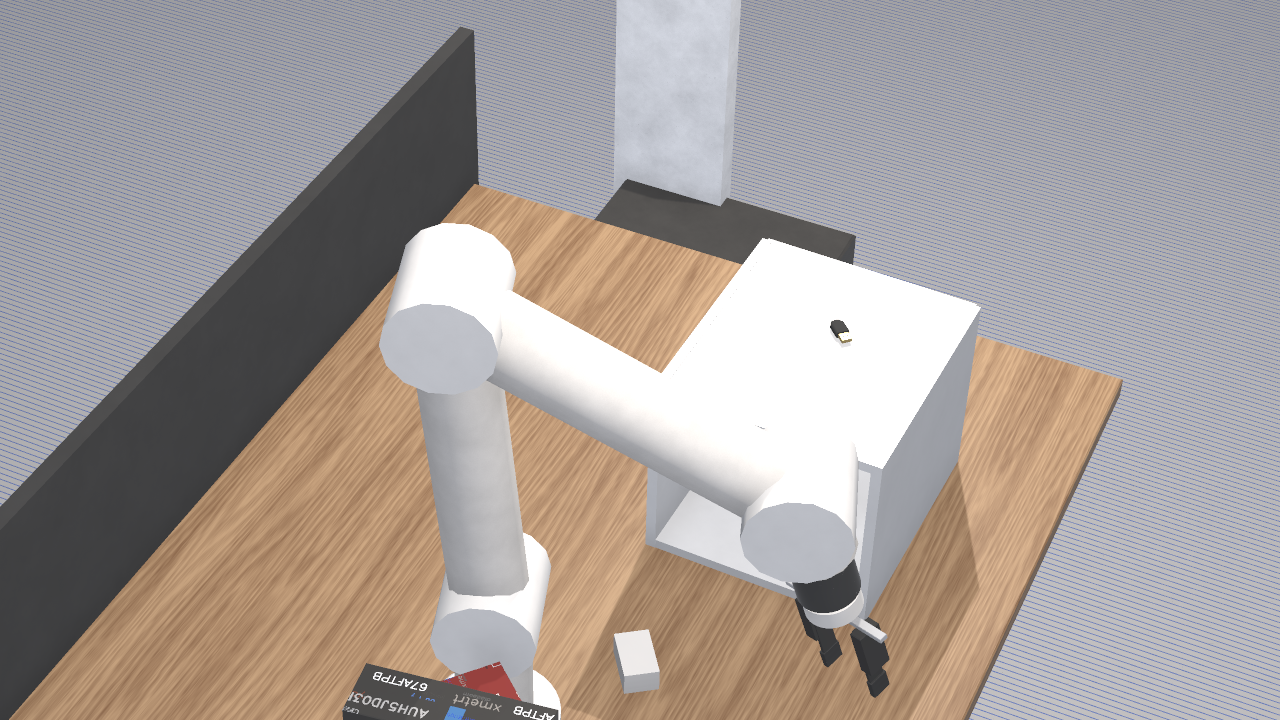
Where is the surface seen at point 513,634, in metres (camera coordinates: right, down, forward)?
(-0.123, 0.266, 2.288)

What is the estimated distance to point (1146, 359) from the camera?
4366mm

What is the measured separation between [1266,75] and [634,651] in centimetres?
303.6

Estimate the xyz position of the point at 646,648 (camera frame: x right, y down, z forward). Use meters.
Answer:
(0.007, 0.309, 2.526)

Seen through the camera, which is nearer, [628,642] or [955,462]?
[628,642]

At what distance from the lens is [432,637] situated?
7.553ft

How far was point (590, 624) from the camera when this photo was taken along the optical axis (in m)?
2.59

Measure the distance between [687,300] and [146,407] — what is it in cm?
76.5

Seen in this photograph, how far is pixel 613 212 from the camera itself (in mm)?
3671

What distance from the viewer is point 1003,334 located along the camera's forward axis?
4.41 meters

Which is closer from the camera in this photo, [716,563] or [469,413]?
[469,413]

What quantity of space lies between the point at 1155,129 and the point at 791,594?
257.9cm

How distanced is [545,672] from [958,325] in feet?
1.95

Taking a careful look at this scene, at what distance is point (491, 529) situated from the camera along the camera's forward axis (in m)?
2.23

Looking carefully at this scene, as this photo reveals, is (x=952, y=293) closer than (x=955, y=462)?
No

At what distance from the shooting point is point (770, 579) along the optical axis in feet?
8.62

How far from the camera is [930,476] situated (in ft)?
8.78

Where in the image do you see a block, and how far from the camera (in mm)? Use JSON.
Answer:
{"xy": [636, 661], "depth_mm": 2512}
